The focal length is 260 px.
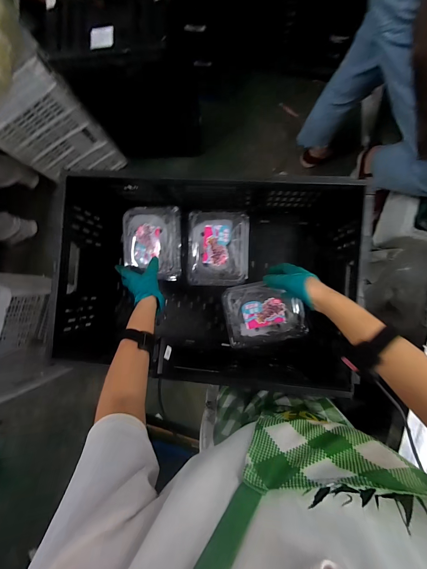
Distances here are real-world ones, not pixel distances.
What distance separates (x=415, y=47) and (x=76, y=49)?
984 mm

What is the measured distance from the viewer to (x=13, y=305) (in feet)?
4.330

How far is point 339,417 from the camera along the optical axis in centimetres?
56.4

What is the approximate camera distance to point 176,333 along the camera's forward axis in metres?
0.723

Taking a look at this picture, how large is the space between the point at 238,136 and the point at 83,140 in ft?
2.774

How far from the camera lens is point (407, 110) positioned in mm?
600

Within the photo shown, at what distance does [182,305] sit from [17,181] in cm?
160.0

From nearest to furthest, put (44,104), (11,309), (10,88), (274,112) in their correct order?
(10,88) → (44,104) → (11,309) → (274,112)

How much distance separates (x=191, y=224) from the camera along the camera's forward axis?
26.26 inches

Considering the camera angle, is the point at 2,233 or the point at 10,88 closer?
the point at 10,88

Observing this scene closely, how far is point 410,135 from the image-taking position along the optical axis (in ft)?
2.056

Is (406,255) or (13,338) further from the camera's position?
(13,338)

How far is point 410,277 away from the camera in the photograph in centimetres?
83.7

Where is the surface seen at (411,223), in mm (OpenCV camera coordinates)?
(632, -194, 815)

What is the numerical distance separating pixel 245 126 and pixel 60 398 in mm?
1990

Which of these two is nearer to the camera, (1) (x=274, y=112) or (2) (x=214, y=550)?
(2) (x=214, y=550)

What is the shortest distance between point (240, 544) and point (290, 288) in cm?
32.1

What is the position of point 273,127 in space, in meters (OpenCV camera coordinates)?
(0.344, -0.910, 1.477)

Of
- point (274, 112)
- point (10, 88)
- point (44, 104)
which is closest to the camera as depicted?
point (10, 88)

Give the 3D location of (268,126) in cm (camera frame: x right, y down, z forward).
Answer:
(31.7, -91.7, 148.4)

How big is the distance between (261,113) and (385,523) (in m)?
1.729

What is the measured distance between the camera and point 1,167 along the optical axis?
147.8cm

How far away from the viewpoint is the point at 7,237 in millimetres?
1441
